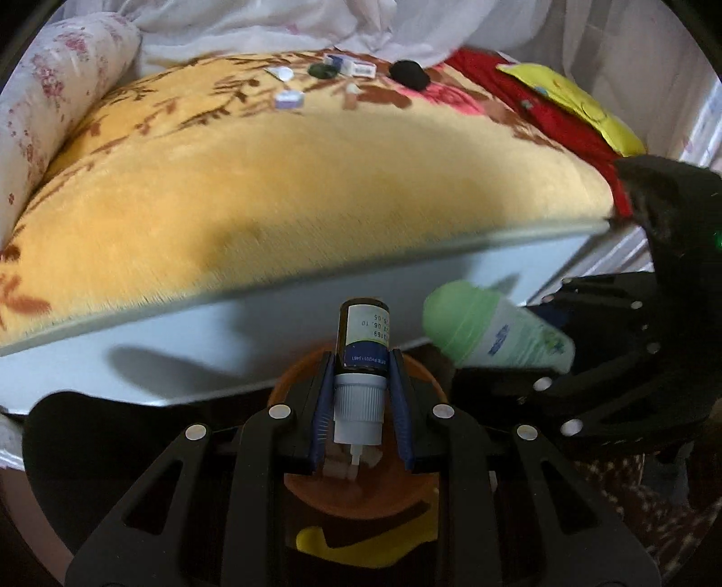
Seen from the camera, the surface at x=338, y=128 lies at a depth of 200 mm.
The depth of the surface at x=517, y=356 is 115 mm.
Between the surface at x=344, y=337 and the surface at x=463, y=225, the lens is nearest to the surface at x=344, y=337.
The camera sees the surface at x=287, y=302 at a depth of 270 mm.
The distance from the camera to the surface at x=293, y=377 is 335 mm.
